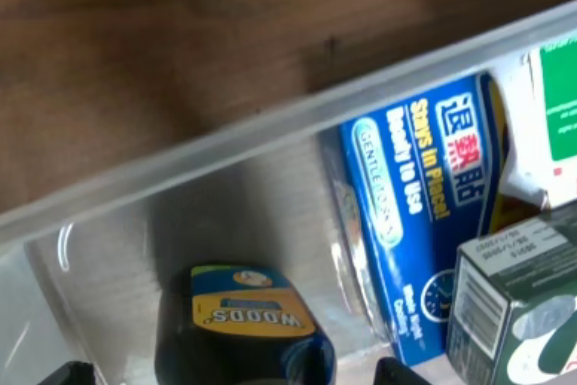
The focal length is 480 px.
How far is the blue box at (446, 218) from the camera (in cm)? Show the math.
Physical span ~ 4.9 cm
Edges: (364, 238), (502, 206)
Span in pixels = sqrt((502 - 364)**2 + (238 - 206)**2) = 142 px
Distance from the camera = focal length * physical span / span in pixels = 480 * 4.9 / 142 = 16.6 cm
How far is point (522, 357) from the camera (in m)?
0.143
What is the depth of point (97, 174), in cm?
18.1
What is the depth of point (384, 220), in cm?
16.3
